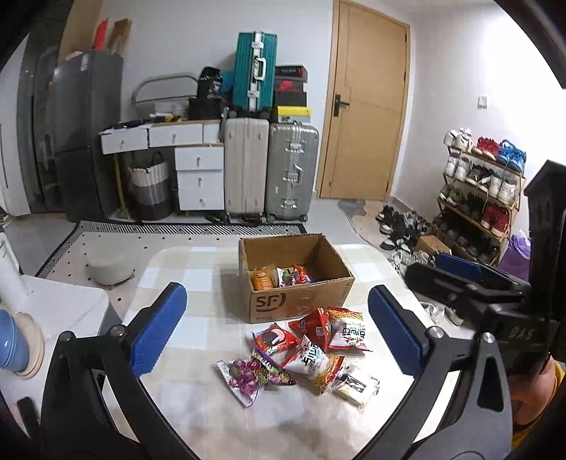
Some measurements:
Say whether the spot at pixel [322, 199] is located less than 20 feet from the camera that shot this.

yes

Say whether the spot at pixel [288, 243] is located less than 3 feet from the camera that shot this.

yes

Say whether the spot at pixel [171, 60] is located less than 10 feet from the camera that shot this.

yes

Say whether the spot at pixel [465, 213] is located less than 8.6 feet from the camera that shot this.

yes

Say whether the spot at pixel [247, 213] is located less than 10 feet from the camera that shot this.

yes

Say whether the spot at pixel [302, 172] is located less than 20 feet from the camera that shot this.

yes

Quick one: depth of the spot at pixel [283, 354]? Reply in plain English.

That's 1.3 feet.

